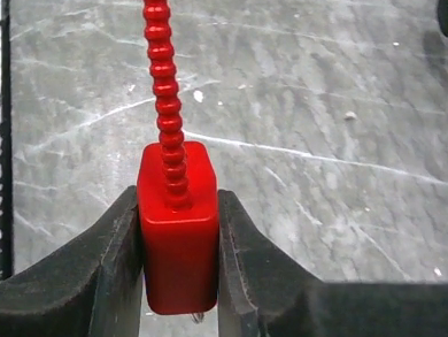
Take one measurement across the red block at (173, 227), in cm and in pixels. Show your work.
Actual span ≈ 1.7 cm
Edges: (142, 230), (218, 225)
Span in pixels = √((218 - 142)² + (230 - 225)²) = 76 px
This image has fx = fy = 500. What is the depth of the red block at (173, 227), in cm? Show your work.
Distance from the camera = focal length × actual span / span in pixels = 500 × 1.7 / 76 = 11.2 cm
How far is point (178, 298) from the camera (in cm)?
12.4
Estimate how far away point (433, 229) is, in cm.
27.4
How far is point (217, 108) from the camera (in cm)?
31.9
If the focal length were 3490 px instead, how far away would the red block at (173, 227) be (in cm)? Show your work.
Distance from the camera = focal length × actual span / span in pixels = 3490 × 1.7 / 76 = 78.1 cm
